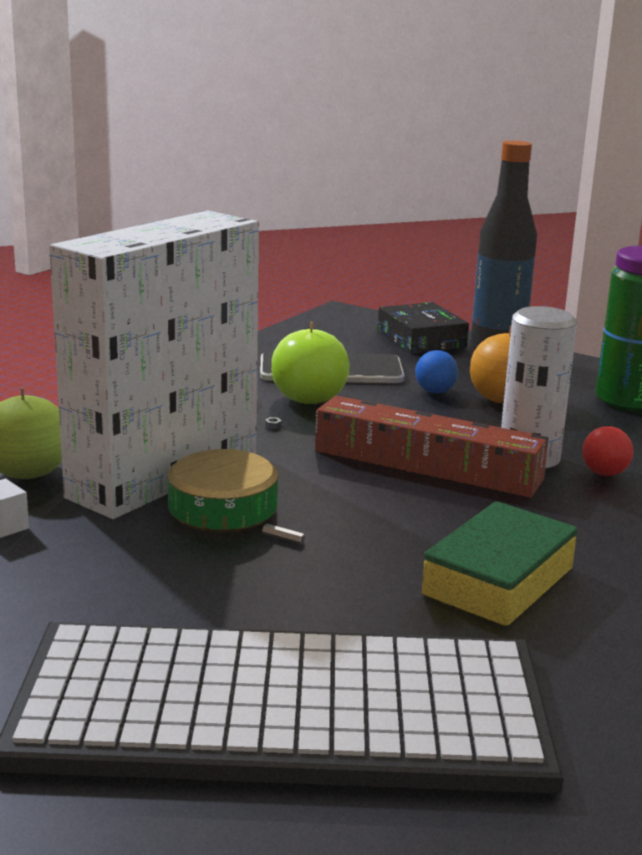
[request] Distance between the box at (153, 352) and the can at (222, 490) please
Tell me briefly.
[reply] It comes to 11.7 centimeters.
[request] Of the box at (153, 352) and the bottle at (505, 249), which is a longer way from the camera? Tell me briefly.
[reply] The bottle.
[request] So which is further, the surface at (141, 285) or the surface at (501, 13)? Tell me briefly.
[reply] The surface at (501, 13).
[request] is the can at (222, 490) closer than 100 centimeters to the camera
[reply] Yes
[request] How far from the bottle at (505, 249) is the surface at (118, 466)? Tell me briefly.
[reply] About 51.8 centimeters.
[request] For my depth test, please say which of the surface at (118, 466) and the surface at (454, 24) is the farther object. Tell me briefly.
[reply] The surface at (454, 24).
[request] Which is nearer to us in this shot, the surface at (153, 174) or the surface at (58, 3)? Tell me briefly.
[reply] It looks like the surface at (58, 3) is nearer.
[request] Give me the direct distance from the surface at (58, 3) to the surface at (501, 13). Tell me briefly.
[reply] It comes to 195.2 centimeters.
